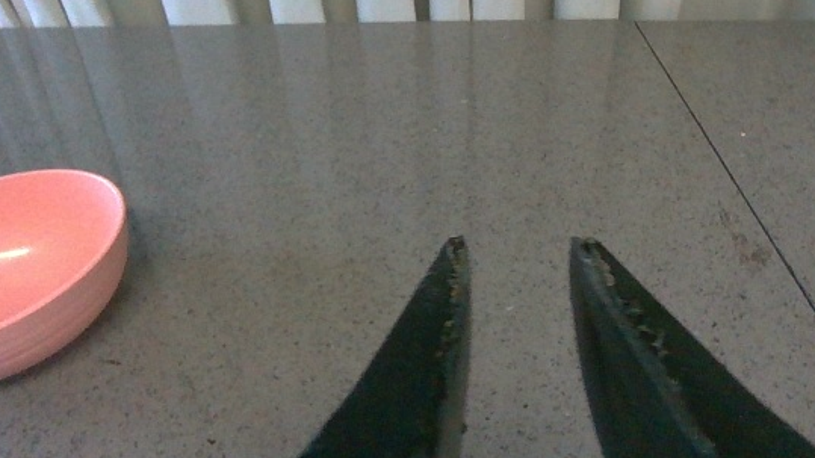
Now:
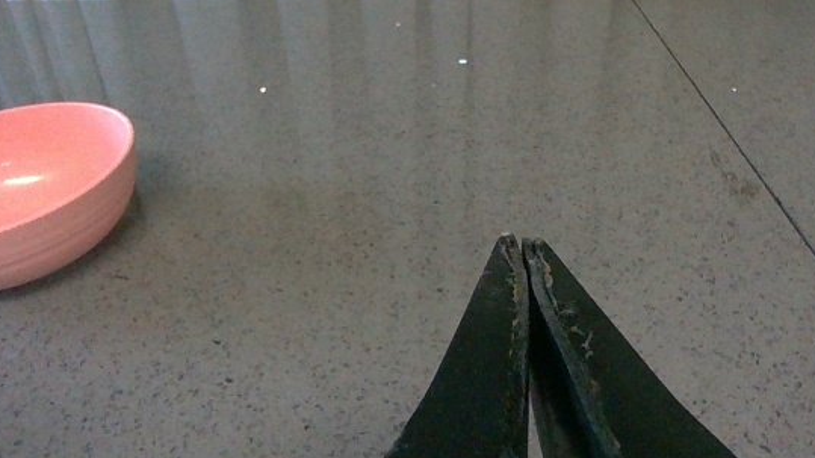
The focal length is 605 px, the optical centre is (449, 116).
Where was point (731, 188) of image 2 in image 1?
[741, 253]
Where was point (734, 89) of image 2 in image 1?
[743, 134]
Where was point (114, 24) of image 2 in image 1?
[109, 56]
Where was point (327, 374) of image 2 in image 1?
out of view
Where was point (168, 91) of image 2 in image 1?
[163, 136]
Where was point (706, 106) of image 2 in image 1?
[714, 155]
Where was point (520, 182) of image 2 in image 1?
[524, 246]
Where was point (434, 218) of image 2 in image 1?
hidden
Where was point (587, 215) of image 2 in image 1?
hidden
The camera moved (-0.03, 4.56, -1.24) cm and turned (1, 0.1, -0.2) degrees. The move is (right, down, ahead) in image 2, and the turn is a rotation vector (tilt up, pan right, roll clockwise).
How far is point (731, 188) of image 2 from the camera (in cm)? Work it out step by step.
In image 1: (741, 253)
Lens distortion: small
Corrected for the turn = (741, 253) rotated by (-1, -0.1, 0.2) degrees = (740, 265)
Shift in y = 265 - 188 = 77 px
Pixels from centre = 265 - 116 = 149 px
Depth = (focal length * move down - pixels from centre * move ahead) / shift = (605 * 4.56 - 149 * (-1.24)) / 77 = (2758.8 - (-184.76)) / 77 = 2943.56 / 77 = 38.2 cm
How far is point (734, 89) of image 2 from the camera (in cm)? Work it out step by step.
In image 1: (743, 134)
Lens distortion: small
Corrected for the turn = (743, 134) rotated by (-1, -0.1, 0.2) degrees = (742, 146)
Shift in y = 146 - 89 = 57 px
Pixels from centre = 146 - 116 = 30 px
Depth = (focal length * move down - pixels from centre * move ahead) / shift = (605 * 4.56 - 30 * (-1.24)) / 57 = (2758.8 - (-37.2)) / 57 = 2796 / 57 = 49.1 cm
